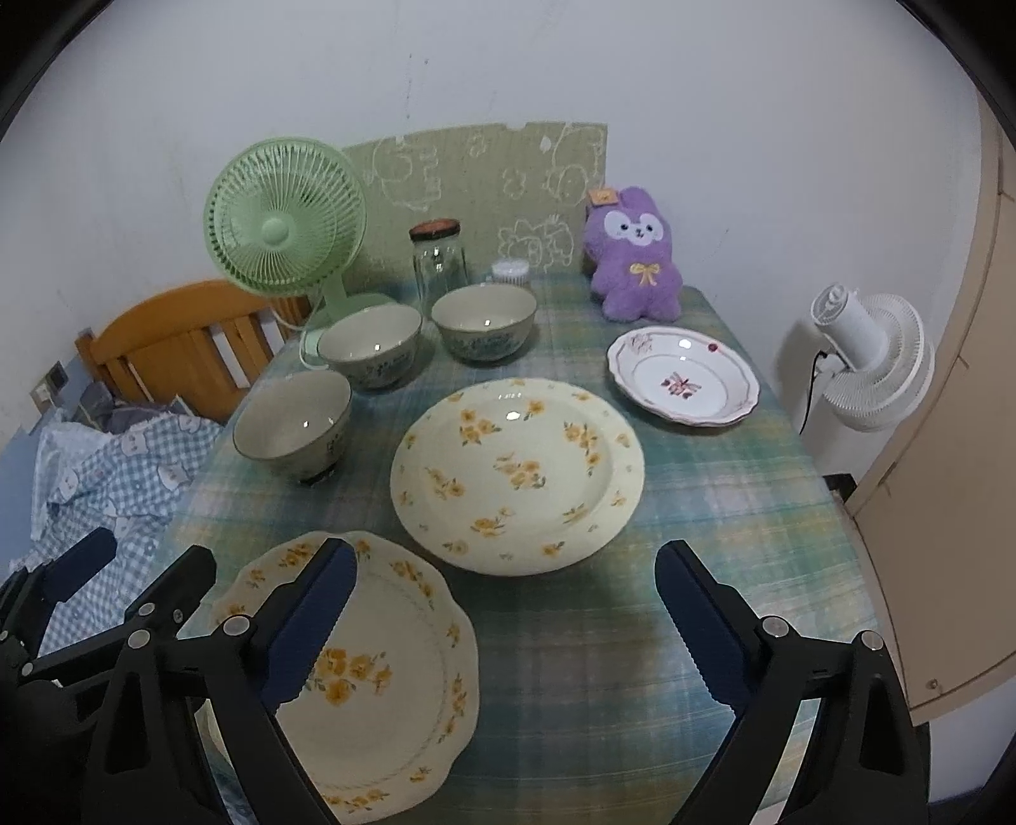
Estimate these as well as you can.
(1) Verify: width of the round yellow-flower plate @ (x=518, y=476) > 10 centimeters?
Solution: Yes.
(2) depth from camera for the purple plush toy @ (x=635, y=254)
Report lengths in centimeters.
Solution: 48.1 centimeters.
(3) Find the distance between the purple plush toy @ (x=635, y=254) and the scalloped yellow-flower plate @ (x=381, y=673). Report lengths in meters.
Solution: 0.554 meters.
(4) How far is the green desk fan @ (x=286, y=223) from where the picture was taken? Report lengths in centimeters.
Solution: 34.4 centimeters.
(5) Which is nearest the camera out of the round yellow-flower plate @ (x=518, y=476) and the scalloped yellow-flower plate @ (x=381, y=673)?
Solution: The scalloped yellow-flower plate.
